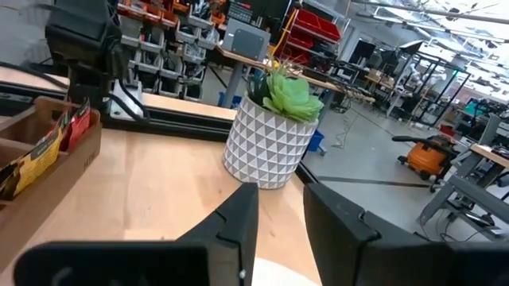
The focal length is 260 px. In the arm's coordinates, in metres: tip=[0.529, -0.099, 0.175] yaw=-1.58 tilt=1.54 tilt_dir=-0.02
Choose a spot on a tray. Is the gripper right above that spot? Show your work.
Tray: pixel (67, 173)
Where the gripper would land: below the picture
Gap right in the picture ≈ -0.174 m
Gap up in the picture ≈ 0.139 m
Picture right, in the arm's axes = (cos(yaw), sin(yaw)) = (cos(-1.58), sin(-1.58)) = (-0.009, -1.000)
Picture up, in the arm's axes = (-sin(yaw), cos(yaw)) = (1.000, -0.009)
Move = gap right × picture right + gap up × picture up = -0.174 × (-0.009, -1.000) + 0.139 × (1.000, -0.009) = (0.141, 0.173) m
Goal = tip + move = (0.529, -0.099) + (0.141, 0.173) = (0.670, 0.074) m
Distance to move = √(0.141² + 0.173²) = 0.223 m
Lined up (within 0.02 m)? 0.223 ≥ 0.02, so no
